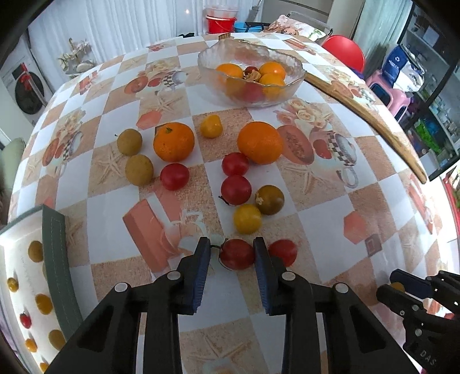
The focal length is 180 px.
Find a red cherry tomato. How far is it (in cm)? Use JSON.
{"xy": [237, 253], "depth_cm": 10.9}
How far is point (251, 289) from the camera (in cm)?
11.7
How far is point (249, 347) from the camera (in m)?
0.10
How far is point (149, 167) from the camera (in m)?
0.13
